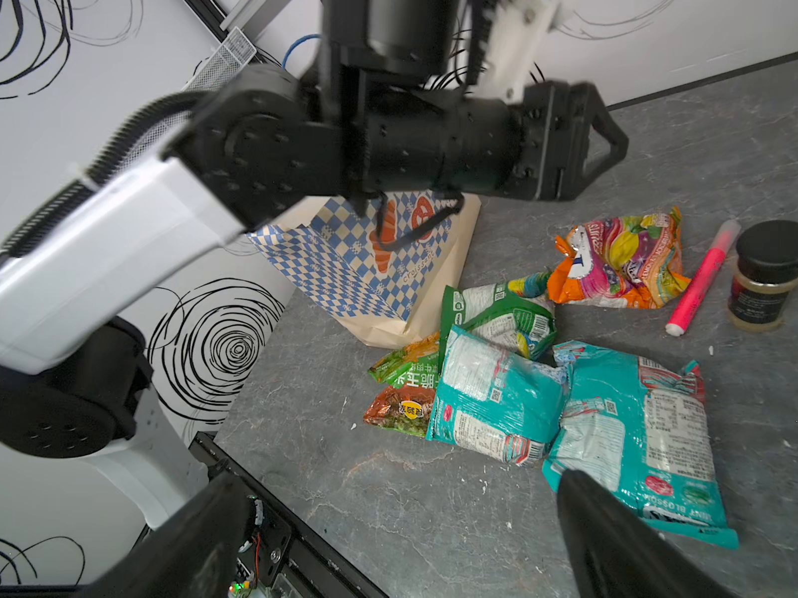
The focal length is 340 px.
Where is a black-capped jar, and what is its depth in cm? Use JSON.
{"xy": [778, 245], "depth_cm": 24.0}
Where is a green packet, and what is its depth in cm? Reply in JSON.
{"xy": [505, 312], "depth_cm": 39.5}
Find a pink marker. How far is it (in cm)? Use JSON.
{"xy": [695, 293], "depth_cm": 33.7}
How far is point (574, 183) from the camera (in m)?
0.214
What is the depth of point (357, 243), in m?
0.352
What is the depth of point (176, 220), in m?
0.180
